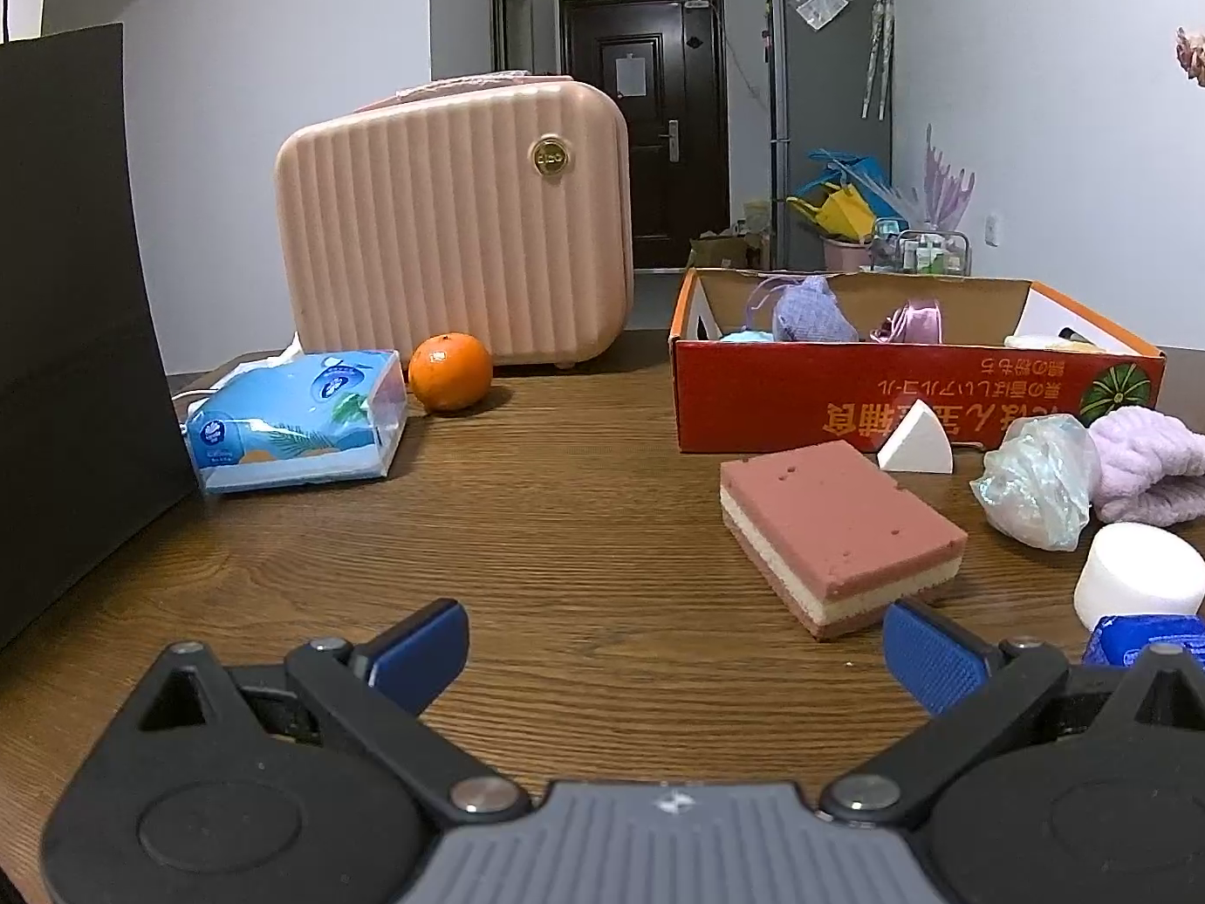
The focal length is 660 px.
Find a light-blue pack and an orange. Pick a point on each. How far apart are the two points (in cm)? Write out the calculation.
Light-blue pack: at (320, 417), depth ≈ 34.8 cm
Orange: at (451, 370), depth ≈ 44.9 cm
Offset in the image plane ≈ 6.2 cm
Depth offset = 44.9 - 34.8 = 10.1 cm
Distance = √(offset in the image plane² + depth offset²) = √(6.2² + 10.1²) = 11.9 cm
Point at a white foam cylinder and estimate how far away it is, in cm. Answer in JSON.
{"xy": [1144, 571], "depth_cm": 21.4}
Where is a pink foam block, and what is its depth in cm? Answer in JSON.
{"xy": [844, 544], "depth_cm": 24.8}
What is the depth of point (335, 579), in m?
0.284
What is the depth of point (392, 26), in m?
2.144
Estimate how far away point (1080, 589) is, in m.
0.240
